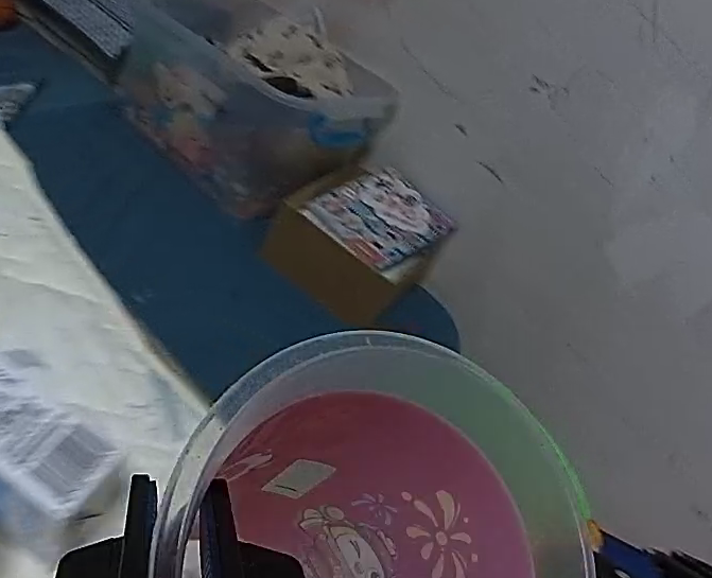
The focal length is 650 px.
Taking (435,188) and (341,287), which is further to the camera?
(435,188)

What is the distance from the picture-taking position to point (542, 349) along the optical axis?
3.536 ft

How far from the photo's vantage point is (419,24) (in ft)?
3.508

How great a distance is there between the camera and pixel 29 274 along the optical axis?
357 mm

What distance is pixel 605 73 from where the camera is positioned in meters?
0.911

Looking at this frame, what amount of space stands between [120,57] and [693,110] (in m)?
1.005

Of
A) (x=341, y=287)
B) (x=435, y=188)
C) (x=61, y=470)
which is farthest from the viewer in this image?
(x=435, y=188)

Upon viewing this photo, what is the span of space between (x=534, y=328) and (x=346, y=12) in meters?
0.647

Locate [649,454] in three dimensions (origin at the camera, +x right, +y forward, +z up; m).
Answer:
(0.507, 0.993, -0.256)

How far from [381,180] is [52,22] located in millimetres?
844

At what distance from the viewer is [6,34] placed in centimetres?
125.1

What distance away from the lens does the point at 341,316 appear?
38.61 inches

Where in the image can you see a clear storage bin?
(258,122)

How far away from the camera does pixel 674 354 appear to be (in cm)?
94.4

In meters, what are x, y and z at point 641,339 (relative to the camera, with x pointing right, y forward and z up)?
(0.462, 0.972, -0.071)

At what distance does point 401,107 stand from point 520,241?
1.014ft

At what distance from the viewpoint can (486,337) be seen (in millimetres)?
1134

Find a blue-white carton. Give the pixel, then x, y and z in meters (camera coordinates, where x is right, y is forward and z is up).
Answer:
(3,424), at (-0.128, 0.212, -0.050)
